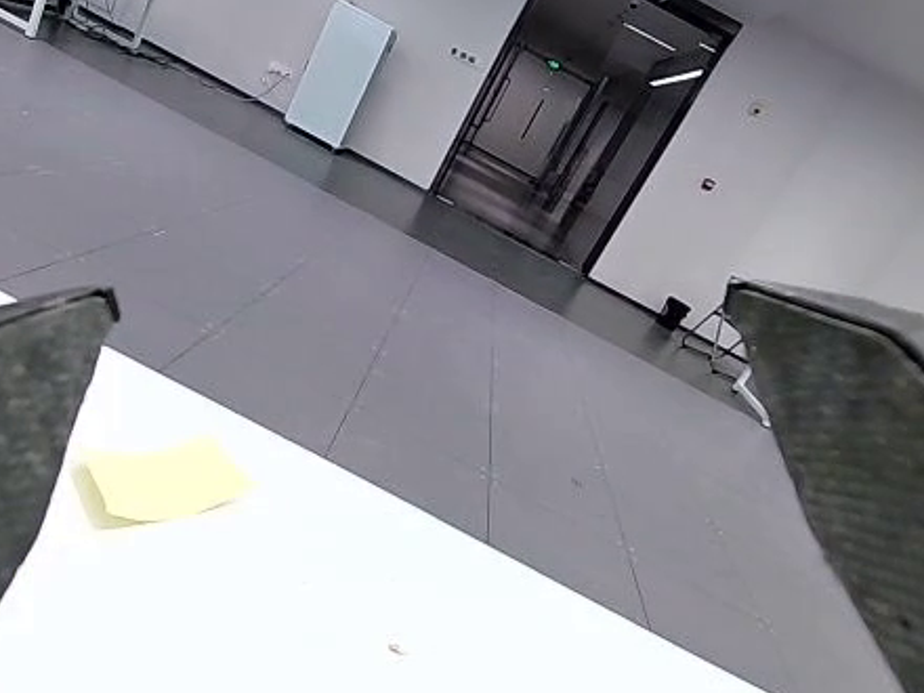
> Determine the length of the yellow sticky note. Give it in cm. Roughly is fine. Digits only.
8
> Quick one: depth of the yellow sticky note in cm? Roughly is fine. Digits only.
37
